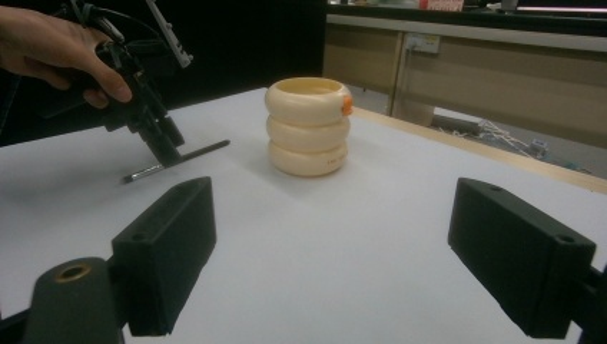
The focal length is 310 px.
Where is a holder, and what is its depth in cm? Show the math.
Position in the image: (308, 129)
Endpoints: (266, 127), (348, 127)
Size in pixels = 348 - 266 = 82 px
True size: about 9.5 cm
Depth = focal length * true size / size in pixels = 310 * 9.5 / 82 = 35.9 cm
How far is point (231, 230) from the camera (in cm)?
29.2
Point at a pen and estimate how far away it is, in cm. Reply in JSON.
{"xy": [193, 152], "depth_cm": 42.0}
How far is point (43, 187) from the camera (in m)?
0.347
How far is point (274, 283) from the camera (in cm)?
24.1
